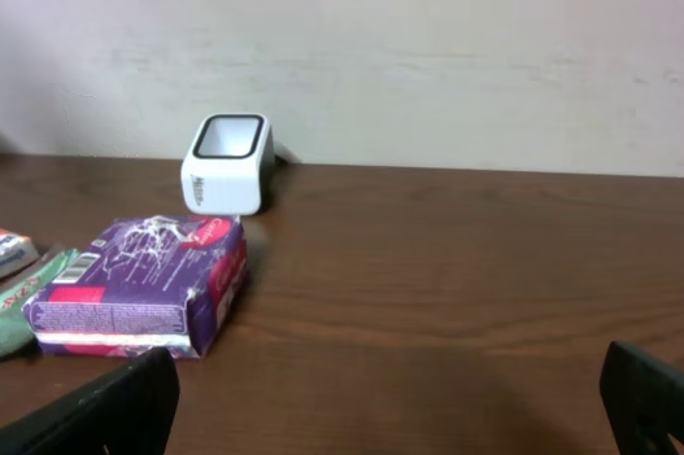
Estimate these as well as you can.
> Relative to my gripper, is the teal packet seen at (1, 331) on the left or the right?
Left
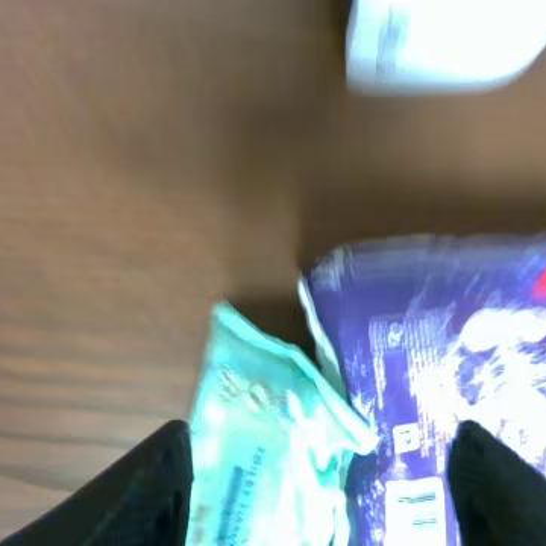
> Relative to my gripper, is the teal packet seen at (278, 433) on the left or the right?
Left
